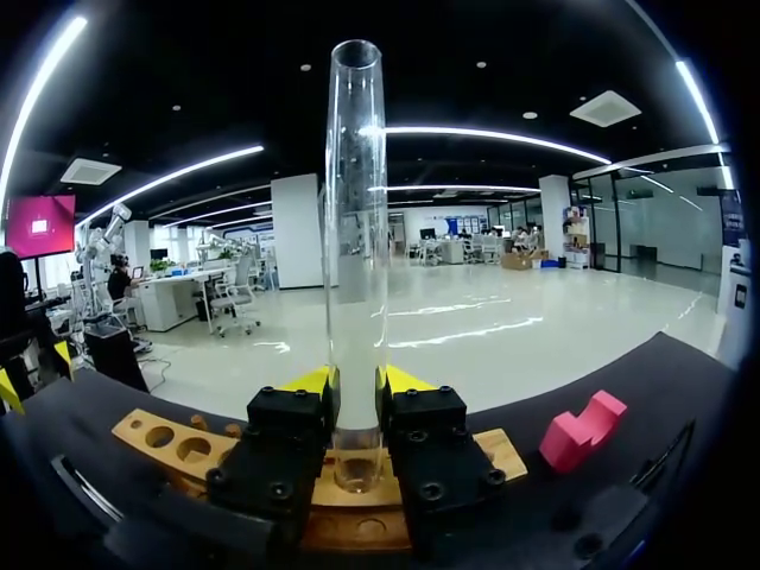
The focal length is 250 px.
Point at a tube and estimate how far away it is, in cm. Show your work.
Location: (354, 149)
Edge pixels: (325, 266), (387, 266)
Size in the image = 387 - 325 = 62 px
True size ~ 2.1 cm
Distance from the camera = focal length * true size / size in the image = 250 * 2.1 / 62 = 8.5 cm
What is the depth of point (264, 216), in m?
5.222
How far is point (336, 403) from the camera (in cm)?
8.6
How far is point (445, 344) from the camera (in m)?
2.112
